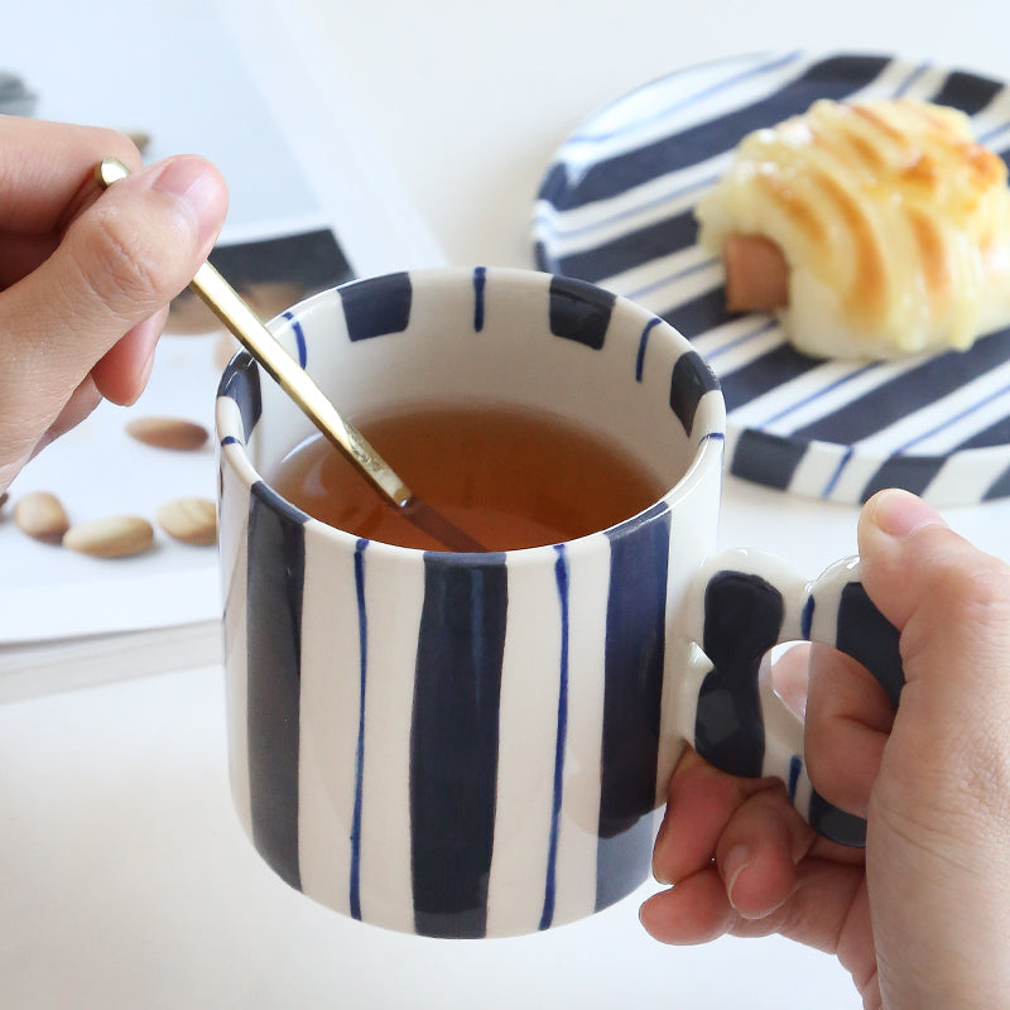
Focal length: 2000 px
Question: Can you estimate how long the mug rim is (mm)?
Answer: ~82 mm

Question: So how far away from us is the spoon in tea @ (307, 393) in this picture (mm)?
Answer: ~342 mm

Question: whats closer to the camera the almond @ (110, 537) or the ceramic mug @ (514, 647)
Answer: The ceramic mug

